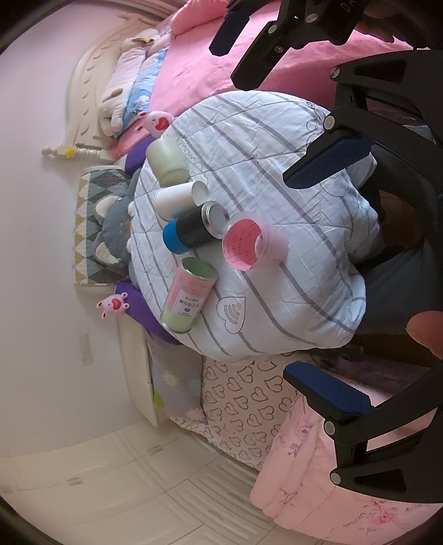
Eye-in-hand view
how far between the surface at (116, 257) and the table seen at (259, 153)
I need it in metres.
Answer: 0.948
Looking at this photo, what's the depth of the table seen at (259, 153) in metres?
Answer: 0.286
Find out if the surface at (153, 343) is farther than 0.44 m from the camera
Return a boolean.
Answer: True
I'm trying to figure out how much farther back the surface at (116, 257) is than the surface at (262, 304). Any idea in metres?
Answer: 0.685
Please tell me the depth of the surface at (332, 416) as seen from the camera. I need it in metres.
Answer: 0.062
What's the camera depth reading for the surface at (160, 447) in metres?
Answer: 1.348
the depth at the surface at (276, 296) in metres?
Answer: 0.294
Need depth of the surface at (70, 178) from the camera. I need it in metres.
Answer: 0.941
